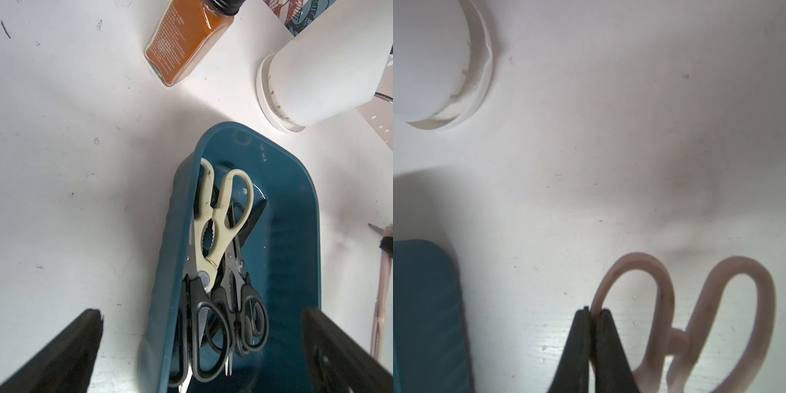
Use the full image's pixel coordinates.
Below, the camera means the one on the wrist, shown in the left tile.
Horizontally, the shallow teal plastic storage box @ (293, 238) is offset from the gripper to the right.
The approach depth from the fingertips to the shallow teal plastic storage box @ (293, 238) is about 14.3 cm.
